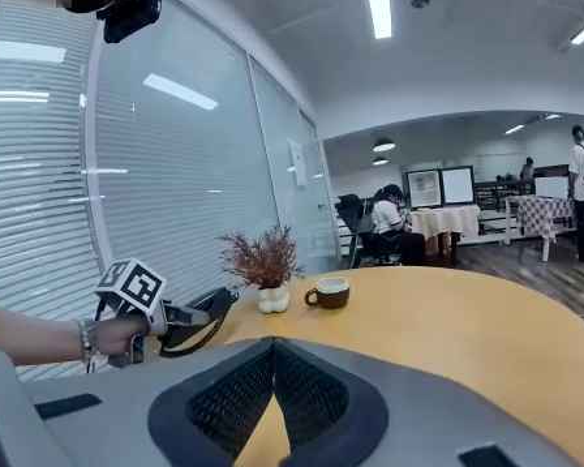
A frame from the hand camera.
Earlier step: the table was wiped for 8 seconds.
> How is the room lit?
The room is brightly lit by white ceiling lights.
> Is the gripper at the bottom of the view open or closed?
Closed, with the tips together
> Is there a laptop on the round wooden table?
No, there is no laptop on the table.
> Estimate the distance between the camera and the telephone at 201,303. (in cm) Number only.
36.9
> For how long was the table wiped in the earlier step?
The table was wiped for 8 seconds.
> Pixel 395,97: less than 130cm from camera?
no
